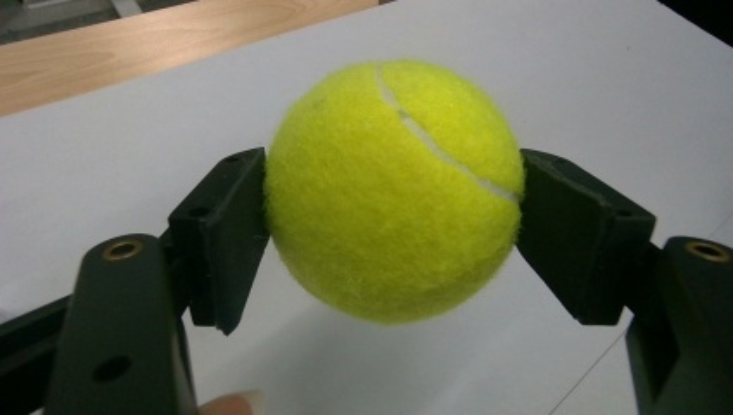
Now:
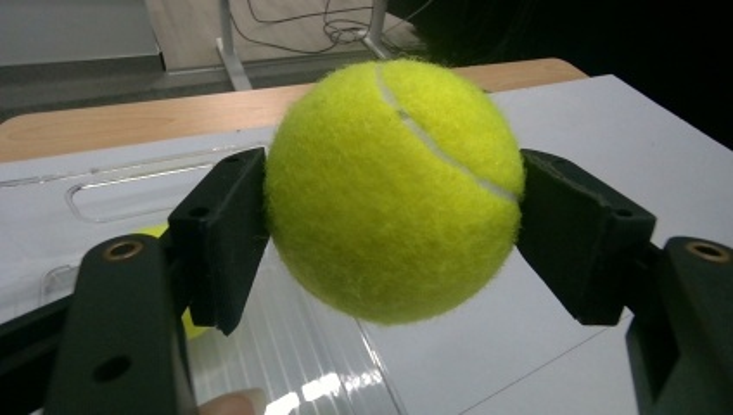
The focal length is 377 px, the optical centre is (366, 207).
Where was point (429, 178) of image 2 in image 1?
moved
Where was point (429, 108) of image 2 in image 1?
moved
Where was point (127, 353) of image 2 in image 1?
on the gripper
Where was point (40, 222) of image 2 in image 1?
out of view
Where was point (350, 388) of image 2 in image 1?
out of view
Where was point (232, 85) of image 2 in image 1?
[116, 12]
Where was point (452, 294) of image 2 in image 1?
on the gripper
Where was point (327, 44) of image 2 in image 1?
out of view
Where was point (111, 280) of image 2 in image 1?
on the gripper
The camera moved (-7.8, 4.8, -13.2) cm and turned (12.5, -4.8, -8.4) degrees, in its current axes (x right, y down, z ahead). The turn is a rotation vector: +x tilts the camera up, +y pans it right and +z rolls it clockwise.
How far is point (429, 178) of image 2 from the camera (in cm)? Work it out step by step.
Match in image 1: it moved, so can't triangulate
Estimated depth ≈ 8.1 cm
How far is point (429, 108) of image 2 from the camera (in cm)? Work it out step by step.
Match in image 1: it moved, so can't triangulate
Estimated depth ≈ 8.3 cm
